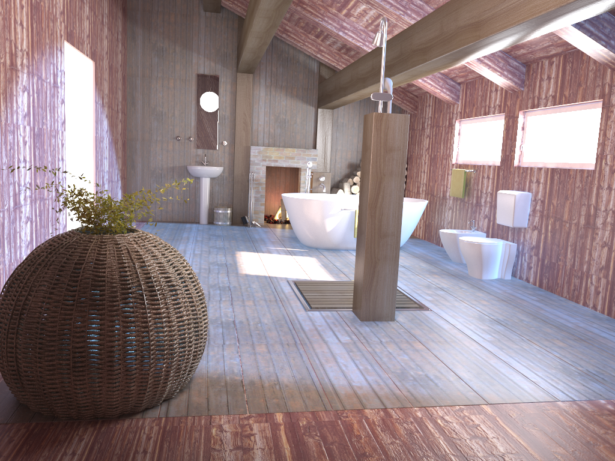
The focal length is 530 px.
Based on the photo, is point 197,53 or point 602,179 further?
point 197,53

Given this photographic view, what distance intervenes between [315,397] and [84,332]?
3.62 feet

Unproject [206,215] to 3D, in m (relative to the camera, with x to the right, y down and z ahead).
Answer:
(-1.64, -0.24, 8.70)

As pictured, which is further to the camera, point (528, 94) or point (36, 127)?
point (528, 94)

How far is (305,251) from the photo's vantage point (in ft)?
21.7

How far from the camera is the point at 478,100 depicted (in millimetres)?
6523

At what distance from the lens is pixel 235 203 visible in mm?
8891

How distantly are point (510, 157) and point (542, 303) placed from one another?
73.4 inches

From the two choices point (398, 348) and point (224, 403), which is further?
point (398, 348)

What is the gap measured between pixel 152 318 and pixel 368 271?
6.17 ft

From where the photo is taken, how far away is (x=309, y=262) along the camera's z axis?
5.94m

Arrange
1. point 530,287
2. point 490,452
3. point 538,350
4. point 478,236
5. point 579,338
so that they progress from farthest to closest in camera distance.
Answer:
1. point 478,236
2. point 530,287
3. point 579,338
4. point 538,350
5. point 490,452

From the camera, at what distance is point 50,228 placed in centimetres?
476

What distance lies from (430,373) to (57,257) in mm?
1990

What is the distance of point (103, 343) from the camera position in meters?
2.16

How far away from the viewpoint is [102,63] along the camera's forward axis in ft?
21.8

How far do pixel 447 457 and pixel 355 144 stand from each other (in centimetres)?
749

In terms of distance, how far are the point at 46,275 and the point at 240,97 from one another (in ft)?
22.5

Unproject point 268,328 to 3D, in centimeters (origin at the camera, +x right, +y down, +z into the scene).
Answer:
(-26, 66, 358)

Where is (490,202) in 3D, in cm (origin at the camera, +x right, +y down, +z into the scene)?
(212, -32, 619)

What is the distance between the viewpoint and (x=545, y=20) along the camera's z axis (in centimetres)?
301

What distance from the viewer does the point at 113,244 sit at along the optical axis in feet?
7.72

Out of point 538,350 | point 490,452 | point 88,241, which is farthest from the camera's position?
point 538,350
